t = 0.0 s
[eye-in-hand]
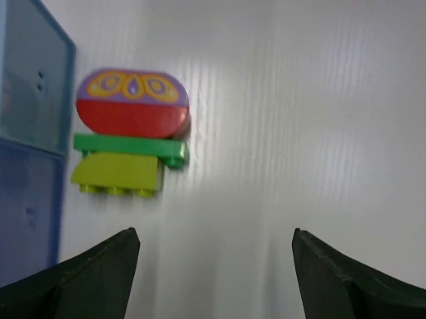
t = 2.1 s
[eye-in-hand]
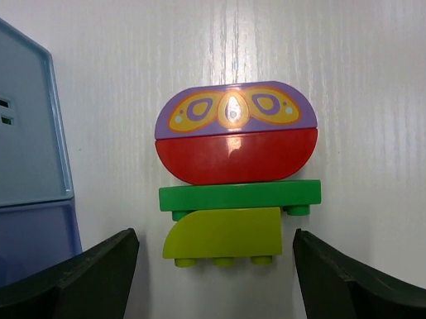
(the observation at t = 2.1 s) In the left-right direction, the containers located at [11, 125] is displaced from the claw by 7.8 cm left.
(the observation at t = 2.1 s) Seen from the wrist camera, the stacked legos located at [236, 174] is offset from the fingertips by 1.0 cm right.
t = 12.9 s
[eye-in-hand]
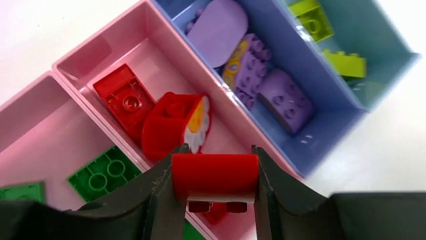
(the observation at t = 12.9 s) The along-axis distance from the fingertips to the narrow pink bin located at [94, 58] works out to 8.0 cm.
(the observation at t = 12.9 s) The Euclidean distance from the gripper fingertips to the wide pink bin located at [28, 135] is 17.1 cm.
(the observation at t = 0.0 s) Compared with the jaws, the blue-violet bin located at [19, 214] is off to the left.
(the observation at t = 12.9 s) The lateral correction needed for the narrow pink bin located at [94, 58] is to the left.
